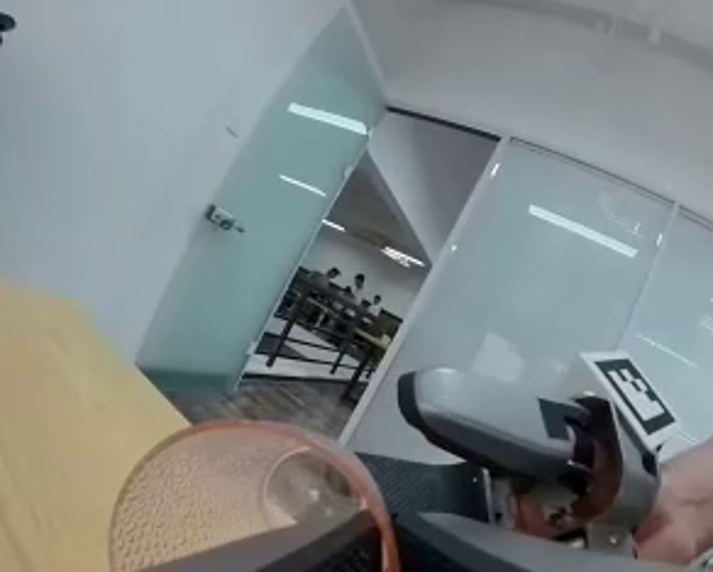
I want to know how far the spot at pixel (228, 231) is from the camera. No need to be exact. About 1.93m from the camera.
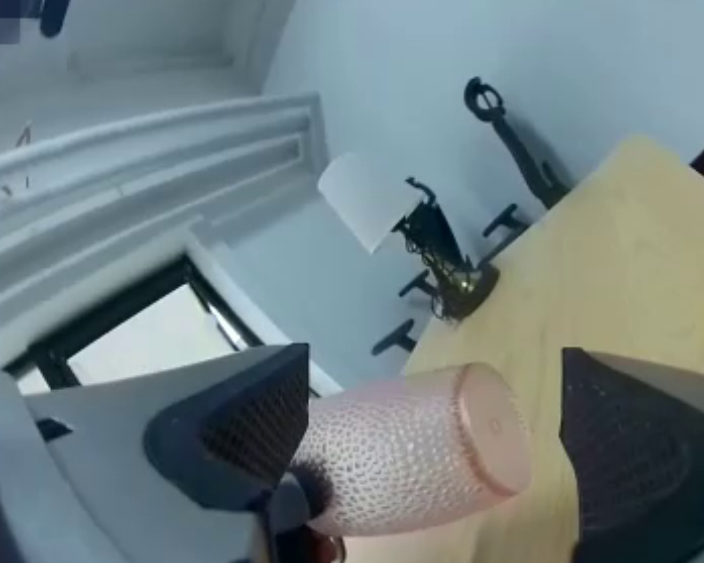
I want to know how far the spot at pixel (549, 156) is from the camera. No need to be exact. About 1.19m from the camera.
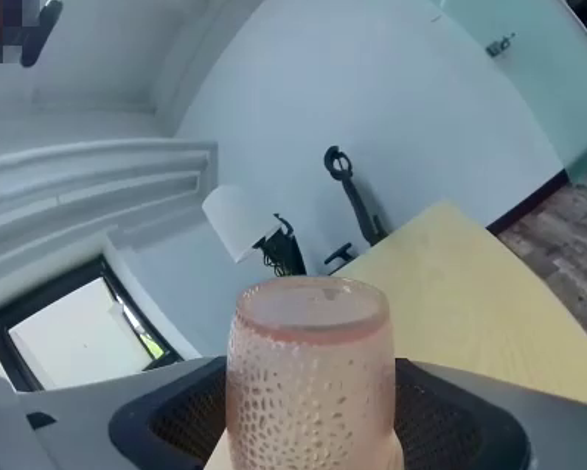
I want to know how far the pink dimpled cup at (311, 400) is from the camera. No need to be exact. About 0.06m from the camera.
